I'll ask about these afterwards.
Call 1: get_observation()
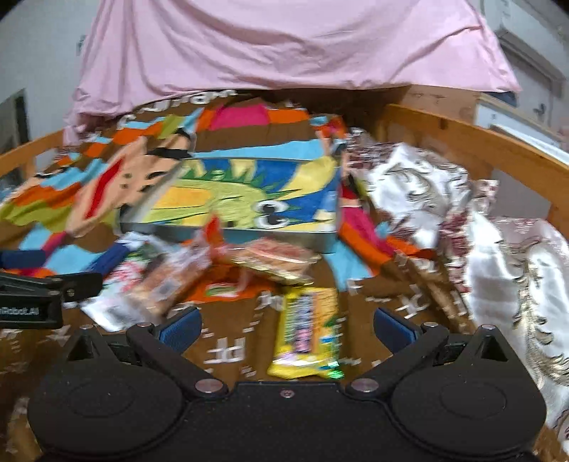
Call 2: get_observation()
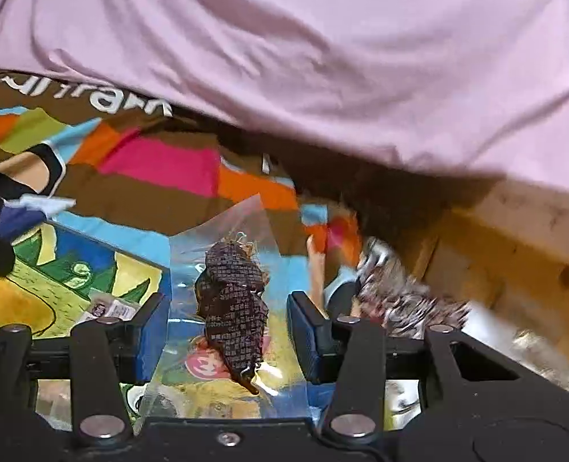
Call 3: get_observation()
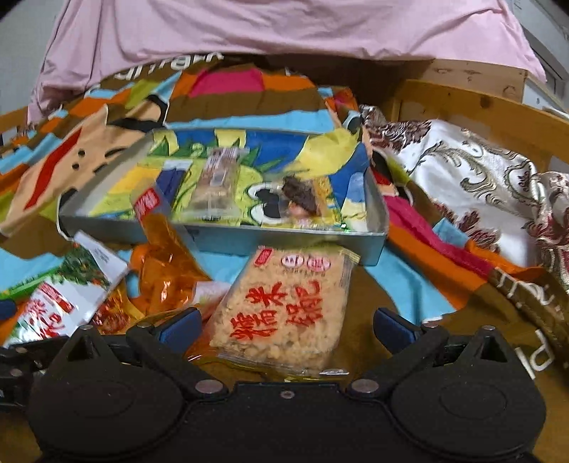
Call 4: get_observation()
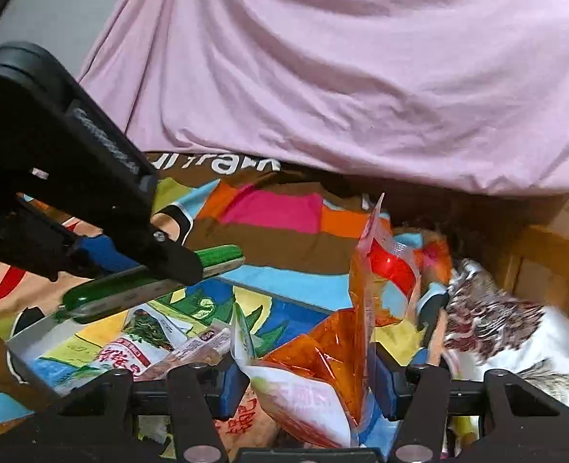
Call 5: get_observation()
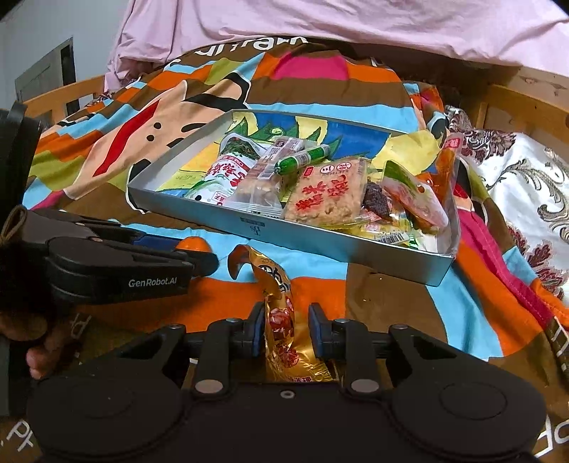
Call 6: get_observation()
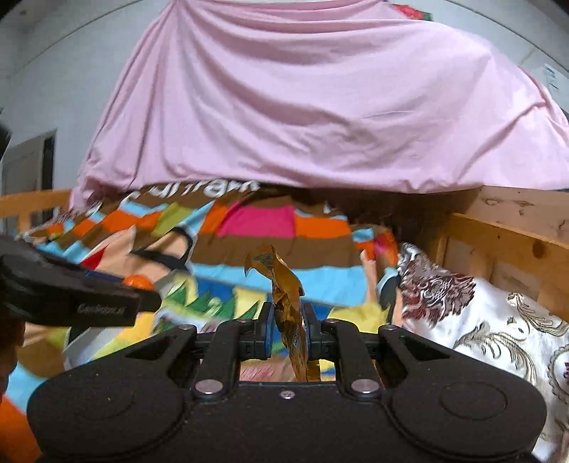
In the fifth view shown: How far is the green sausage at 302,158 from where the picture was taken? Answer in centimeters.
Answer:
27.9 centimetres
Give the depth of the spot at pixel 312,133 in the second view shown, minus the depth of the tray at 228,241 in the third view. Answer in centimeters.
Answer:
38.2 centimetres
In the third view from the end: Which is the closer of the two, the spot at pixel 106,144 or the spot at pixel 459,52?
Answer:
The spot at pixel 106,144
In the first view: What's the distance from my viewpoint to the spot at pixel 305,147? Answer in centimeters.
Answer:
58.7 centimetres
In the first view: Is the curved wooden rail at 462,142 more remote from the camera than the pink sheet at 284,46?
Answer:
No
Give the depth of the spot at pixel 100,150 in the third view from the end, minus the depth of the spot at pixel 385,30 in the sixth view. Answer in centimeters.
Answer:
-37.5 centimetres
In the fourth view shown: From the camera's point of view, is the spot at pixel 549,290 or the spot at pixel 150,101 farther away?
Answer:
The spot at pixel 150,101
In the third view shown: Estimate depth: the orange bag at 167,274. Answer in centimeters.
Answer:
16.2 centimetres
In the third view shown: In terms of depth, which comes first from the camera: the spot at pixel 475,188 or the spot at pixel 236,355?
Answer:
The spot at pixel 236,355
